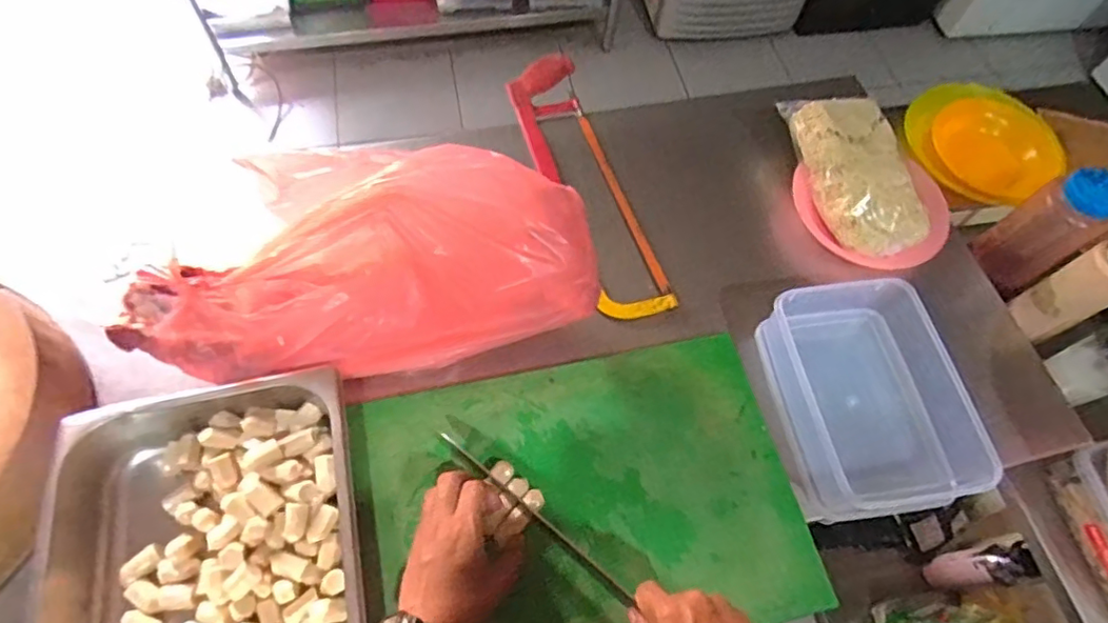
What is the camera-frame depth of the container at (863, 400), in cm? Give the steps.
Edges: (843, 282), (908, 512)
Real size across the view ≈ 26.5 cm
Size in pixels = √((908 - 843)² + (512 - 282)²) = 239 px
Focal length ≈ 610 px
Depth = focal length × real size / size in pixels = 610 × 26.5 / 239 = 67.6 cm
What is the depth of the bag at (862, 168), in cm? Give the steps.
Edges: (827, 99), (889, 256)
Real size across the view ≈ 22.0 cm
Size in pixels = √((889 - 827)² + (256 - 99)²) = 169 px
Depth = focal length × real size / size in pixels = 610 × 22.0 / 169 = 79.4 cm
